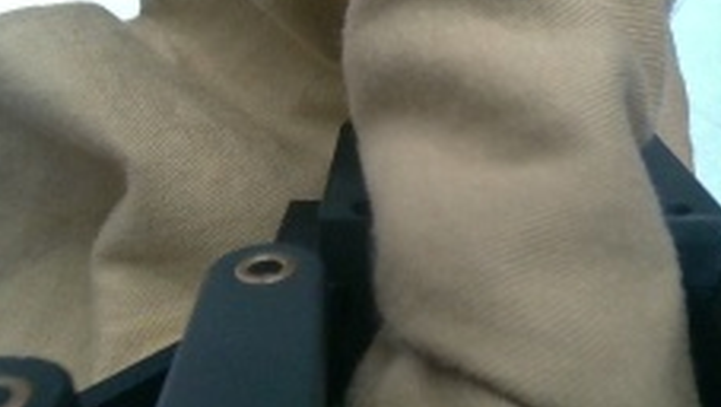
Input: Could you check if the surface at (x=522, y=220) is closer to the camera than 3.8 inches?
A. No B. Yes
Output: B. Yes
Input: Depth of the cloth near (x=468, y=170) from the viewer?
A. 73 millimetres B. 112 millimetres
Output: A. 73 millimetres
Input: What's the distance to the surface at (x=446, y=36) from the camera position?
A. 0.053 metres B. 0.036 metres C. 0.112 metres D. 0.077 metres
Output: D. 0.077 metres
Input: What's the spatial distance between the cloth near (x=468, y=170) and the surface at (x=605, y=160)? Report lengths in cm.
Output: 1.4 centimetres
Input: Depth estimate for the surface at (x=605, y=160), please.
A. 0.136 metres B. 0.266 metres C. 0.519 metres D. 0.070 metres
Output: D. 0.070 metres
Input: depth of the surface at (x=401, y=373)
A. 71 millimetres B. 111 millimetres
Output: A. 71 millimetres
